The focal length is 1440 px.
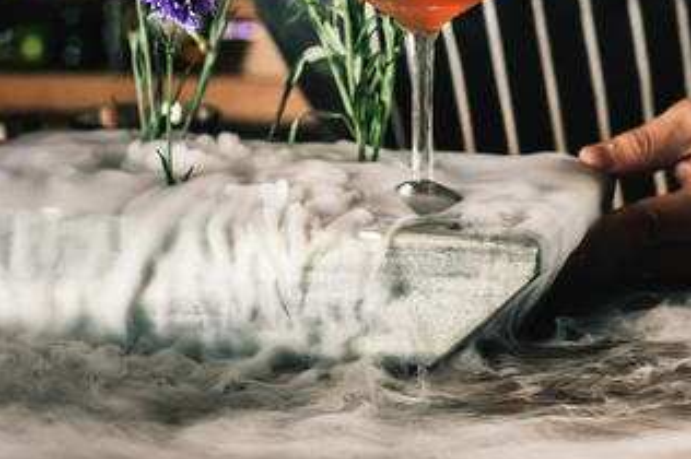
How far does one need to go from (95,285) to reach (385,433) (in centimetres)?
22

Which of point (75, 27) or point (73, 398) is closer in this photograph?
point (73, 398)

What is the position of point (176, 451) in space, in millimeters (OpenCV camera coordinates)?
(-82, 108, 728)

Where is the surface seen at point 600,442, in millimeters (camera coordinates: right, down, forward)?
(128, 107, 724)

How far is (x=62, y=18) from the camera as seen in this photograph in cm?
266

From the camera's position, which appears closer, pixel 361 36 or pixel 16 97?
pixel 361 36

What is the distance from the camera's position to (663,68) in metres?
1.60

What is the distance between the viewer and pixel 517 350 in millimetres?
874

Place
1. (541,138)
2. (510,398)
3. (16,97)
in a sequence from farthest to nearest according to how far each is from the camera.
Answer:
1. (16,97)
2. (541,138)
3. (510,398)

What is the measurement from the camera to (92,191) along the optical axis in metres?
0.88

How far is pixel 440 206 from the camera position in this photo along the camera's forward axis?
2.80ft

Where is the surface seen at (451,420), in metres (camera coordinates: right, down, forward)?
(0.06, 0.10, 0.76)

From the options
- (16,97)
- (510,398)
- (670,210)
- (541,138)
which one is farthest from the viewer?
(16,97)

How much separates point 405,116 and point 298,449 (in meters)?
0.95

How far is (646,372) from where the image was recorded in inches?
32.5

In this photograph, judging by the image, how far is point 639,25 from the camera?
159 cm

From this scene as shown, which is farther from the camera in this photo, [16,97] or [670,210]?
[16,97]

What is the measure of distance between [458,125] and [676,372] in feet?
2.79

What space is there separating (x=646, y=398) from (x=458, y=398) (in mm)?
103

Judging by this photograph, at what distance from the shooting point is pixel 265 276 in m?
0.84

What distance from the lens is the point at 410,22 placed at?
914 millimetres

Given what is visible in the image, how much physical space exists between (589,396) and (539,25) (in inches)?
34.3

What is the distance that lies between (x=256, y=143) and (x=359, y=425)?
307 mm
